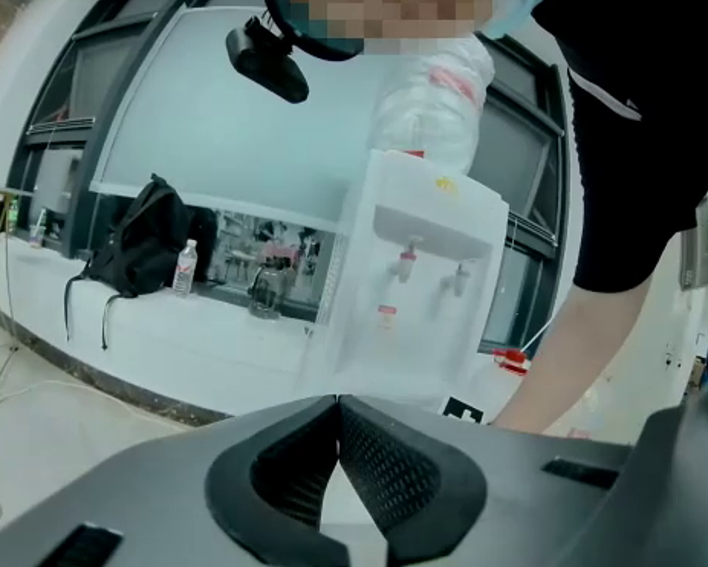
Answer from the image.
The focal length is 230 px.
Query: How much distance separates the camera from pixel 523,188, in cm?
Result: From the viewpoint of this photo, pixel 523,188 is 125.6 centimetres away.
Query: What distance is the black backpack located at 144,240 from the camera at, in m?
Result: In this image, the depth of the black backpack located at 144,240 is roughly 0.707 metres.
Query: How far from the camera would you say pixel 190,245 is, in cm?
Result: Looking through the camera, pixel 190,245 is about 79.6 centimetres away.
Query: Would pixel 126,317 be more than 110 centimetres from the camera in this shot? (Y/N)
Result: N
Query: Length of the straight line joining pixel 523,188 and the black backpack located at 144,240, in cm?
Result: The distance of pixel 523,188 from the black backpack located at 144,240 is about 205.4 centimetres.
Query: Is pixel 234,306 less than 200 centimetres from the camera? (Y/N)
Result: Y
